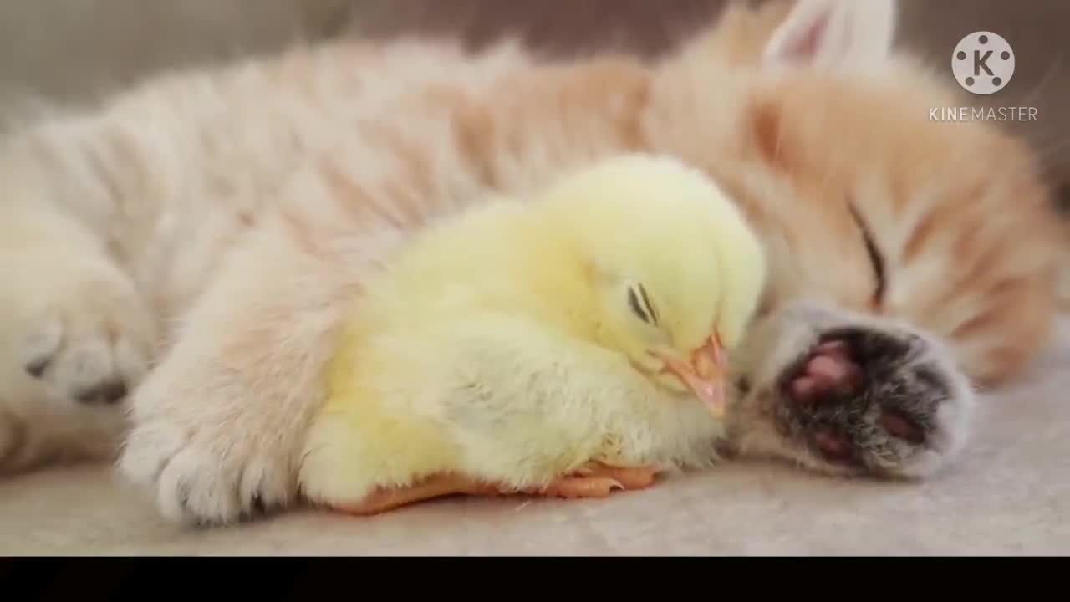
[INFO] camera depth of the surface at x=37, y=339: 257 millimetres
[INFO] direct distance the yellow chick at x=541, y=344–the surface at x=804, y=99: 76 millimetres
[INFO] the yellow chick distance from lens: 229 millimetres
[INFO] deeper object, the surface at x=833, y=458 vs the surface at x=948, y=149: The surface at x=948, y=149
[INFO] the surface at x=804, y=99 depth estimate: 276 millimetres
